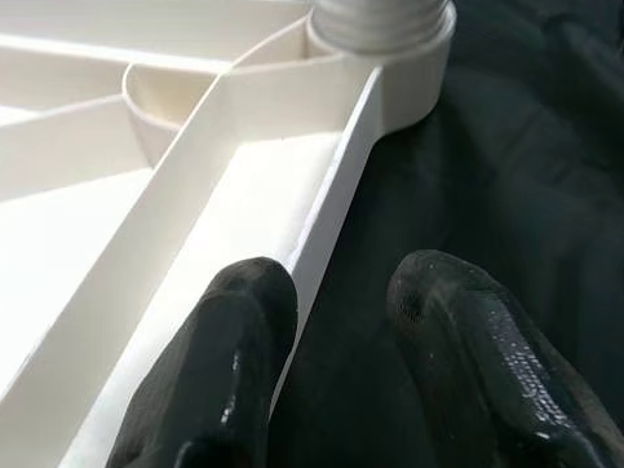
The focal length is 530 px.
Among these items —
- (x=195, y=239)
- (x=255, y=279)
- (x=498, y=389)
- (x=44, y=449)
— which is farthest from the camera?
(x=195, y=239)

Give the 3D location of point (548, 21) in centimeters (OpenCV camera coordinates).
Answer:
(11.6, -10.4, 26.4)

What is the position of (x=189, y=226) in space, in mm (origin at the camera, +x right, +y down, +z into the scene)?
(-43, -3, 185)

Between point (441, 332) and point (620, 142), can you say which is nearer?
point (441, 332)

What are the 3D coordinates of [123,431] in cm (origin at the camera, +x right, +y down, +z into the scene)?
(-2.3, 2.4, 6.3)

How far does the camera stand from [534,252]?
0.180m

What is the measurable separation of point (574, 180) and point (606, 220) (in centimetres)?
2.2

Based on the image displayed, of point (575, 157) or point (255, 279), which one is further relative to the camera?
point (575, 157)

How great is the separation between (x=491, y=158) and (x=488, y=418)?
0.166 m

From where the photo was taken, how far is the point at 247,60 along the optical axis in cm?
20.3

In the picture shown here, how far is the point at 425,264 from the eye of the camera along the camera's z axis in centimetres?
8.9

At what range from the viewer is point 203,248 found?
0.587ft

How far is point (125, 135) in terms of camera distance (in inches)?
7.98

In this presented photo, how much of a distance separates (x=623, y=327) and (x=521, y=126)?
95 millimetres

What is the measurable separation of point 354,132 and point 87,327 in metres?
0.102

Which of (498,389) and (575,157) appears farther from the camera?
(575,157)

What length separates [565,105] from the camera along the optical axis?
0.225 meters

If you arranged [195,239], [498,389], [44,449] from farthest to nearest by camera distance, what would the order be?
[195,239]
[44,449]
[498,389]

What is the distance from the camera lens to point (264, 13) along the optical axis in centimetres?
21.3

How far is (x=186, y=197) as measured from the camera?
0.184 m

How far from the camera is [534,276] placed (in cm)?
17.4

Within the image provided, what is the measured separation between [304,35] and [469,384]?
170 millimetres

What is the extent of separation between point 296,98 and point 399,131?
0.166 ft
